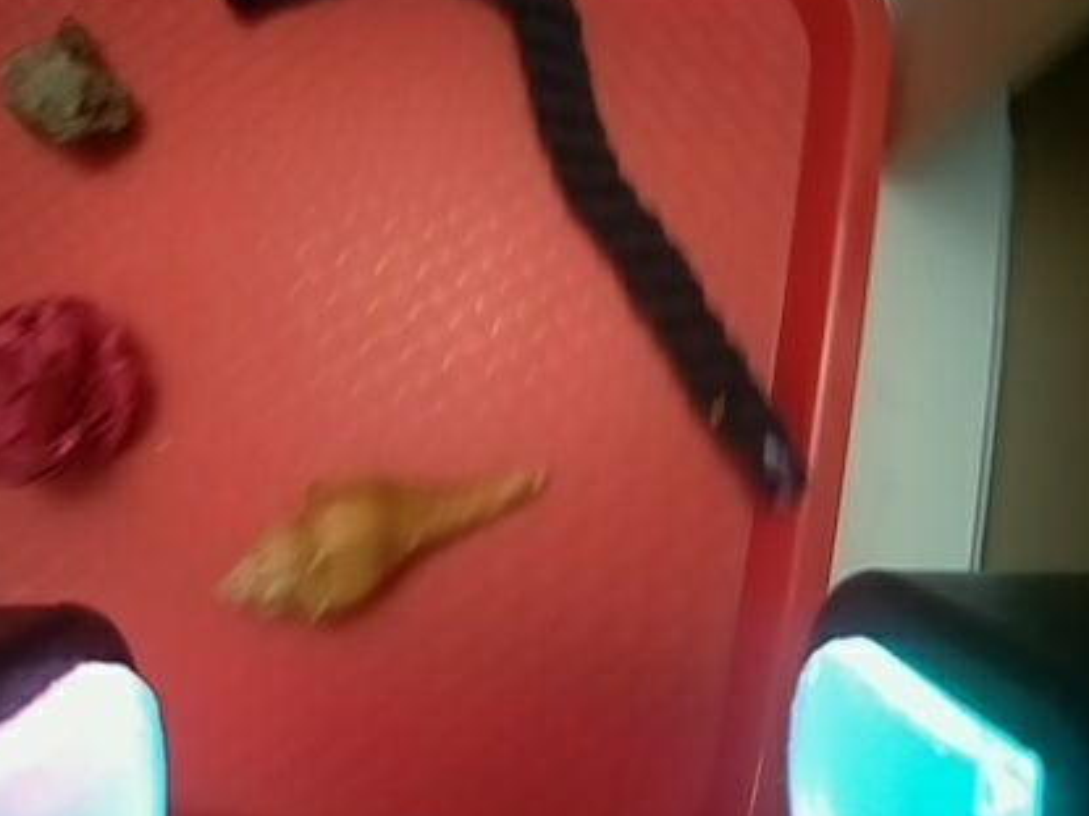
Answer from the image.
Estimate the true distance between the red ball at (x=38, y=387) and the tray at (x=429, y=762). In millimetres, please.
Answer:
about 139 mm
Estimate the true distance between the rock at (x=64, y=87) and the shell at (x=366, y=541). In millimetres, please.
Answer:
about 143 mm
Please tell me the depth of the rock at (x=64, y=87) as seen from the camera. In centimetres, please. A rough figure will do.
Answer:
about 23 cm
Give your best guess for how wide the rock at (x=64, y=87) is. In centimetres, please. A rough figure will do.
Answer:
about 3 cm
